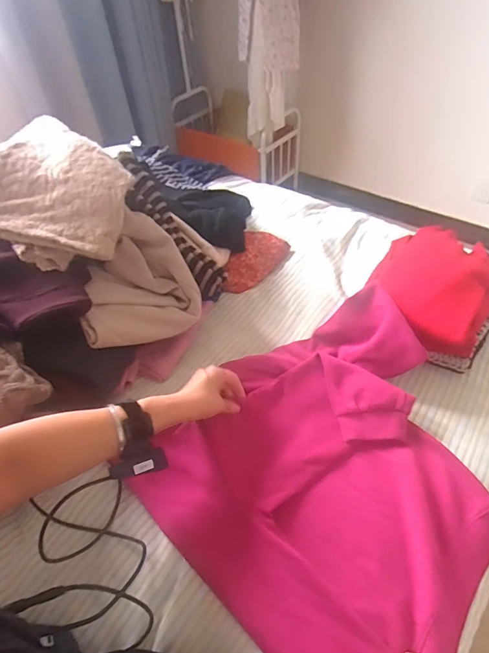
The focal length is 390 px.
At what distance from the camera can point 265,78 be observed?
1766 mm

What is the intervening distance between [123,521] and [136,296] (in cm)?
36.3

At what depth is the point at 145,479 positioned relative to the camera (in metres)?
0.559

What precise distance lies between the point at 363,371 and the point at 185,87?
2.170 m

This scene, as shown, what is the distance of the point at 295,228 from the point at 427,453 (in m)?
0.643

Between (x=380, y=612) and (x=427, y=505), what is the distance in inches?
6.04

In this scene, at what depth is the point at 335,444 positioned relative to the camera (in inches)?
22.48

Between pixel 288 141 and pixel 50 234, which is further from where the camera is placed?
pixel 288 141

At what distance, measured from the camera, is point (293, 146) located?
6.988 ft

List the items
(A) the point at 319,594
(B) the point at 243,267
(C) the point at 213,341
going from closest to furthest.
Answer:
(A) the point at 319,594
(C) the point at 213,341
(B) the point at 243,267

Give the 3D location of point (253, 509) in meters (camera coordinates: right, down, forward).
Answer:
(0.012, 0.248, 0.509)

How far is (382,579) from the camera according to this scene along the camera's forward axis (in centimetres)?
45.2

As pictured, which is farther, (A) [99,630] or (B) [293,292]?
(B) [293,292]

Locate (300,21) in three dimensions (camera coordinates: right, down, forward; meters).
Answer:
(0.233, -1.221, 1.760)

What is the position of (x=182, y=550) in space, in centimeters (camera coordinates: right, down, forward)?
(-8.2, 30.0, 49.9)

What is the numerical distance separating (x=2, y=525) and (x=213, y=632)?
33.0 centimetres

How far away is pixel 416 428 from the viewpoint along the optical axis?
0.580 meters

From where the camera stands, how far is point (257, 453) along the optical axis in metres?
0.568

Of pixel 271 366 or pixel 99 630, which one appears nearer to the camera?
pixel 99 630

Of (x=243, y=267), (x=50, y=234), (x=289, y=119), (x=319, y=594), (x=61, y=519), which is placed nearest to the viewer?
(x=319, y=594)

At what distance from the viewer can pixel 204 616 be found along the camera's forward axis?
0.451m

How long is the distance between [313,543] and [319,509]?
1.81 inches

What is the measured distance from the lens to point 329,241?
94.7cm
